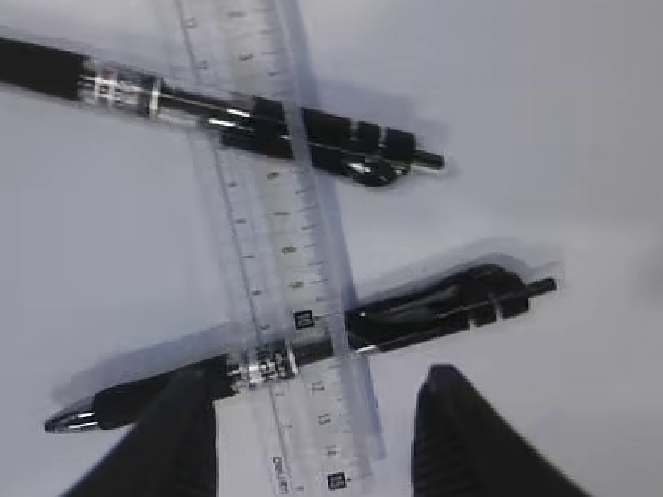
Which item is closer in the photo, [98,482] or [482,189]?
[98,482]

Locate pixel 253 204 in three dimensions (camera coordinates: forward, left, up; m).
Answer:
(0.203, 0.021, 0.012)

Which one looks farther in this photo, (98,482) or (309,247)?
(309,247)

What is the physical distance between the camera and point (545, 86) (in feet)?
0.66

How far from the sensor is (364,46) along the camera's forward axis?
195 mm

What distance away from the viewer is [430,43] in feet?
0.64

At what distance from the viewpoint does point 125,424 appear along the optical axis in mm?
213

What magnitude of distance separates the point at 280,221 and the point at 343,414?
6.2 centimetres

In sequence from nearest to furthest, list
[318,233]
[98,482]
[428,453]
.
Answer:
1. [98,482]
2. [428,453]
3. [318,233]

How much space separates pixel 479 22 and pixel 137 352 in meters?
0.13

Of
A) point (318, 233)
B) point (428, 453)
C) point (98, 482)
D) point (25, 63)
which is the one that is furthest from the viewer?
point (318, 233)

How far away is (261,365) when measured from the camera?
8.27 inches

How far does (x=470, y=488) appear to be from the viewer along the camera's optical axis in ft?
0.29

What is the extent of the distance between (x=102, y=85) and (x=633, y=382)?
0.17 m

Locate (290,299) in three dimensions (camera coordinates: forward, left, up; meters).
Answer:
(0.210, 0.011, -0.014)

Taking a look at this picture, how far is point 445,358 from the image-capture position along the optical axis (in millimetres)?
220

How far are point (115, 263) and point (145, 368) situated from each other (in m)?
0.03

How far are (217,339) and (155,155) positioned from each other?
5.5 centimetres

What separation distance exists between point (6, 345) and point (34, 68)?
0.08 metres

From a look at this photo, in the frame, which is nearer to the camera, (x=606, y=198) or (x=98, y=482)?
(x=98, y=482)

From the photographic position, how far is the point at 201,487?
0.345 feet

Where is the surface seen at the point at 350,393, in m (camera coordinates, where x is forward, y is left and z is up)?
(0.221, -0.006, -0.042)

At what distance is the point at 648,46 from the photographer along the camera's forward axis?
7.85 inches
